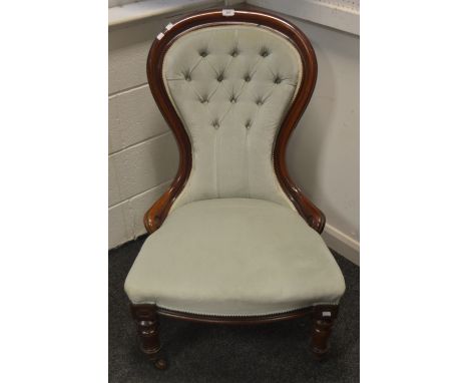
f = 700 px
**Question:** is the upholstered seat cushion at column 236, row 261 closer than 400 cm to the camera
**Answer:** yep

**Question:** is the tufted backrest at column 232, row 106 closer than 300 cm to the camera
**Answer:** yep

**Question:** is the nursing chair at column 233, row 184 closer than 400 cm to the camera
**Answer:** yep

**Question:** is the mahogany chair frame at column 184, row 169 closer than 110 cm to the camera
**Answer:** nope

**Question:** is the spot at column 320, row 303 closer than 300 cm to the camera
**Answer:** yep

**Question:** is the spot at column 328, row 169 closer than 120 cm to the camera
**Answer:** nope

